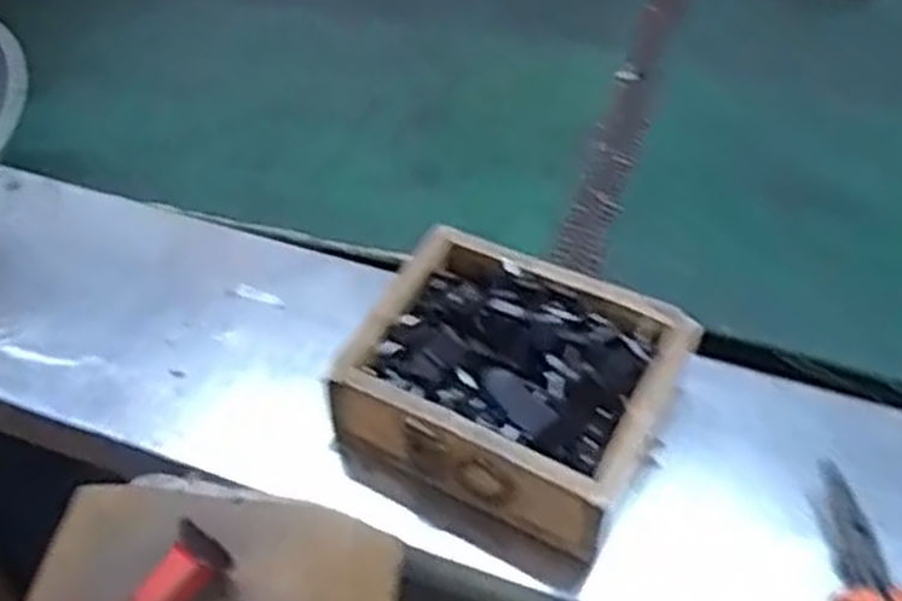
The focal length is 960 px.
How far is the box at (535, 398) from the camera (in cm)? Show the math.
Endpoints: (358, 327), (650, 458)
True size ≈ 20.1 cm
Apparent size = sqrt((650 - 358)^2 + (458 - 327)^2) = 320 px
Depth = focal length * true size / apparent size = 960 * 20.1 / 320 = 60.3 cm
